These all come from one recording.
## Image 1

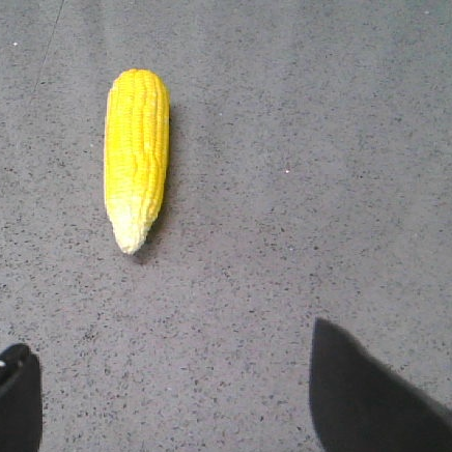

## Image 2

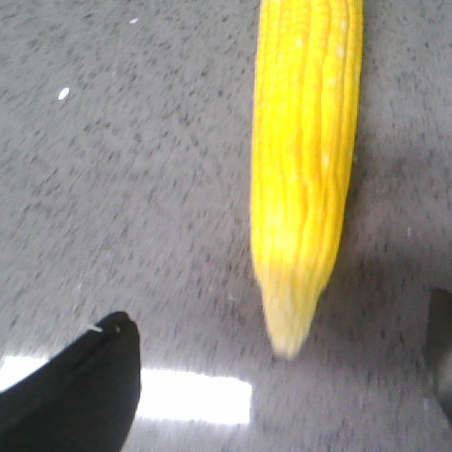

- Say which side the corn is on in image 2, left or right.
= right
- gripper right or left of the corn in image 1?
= right
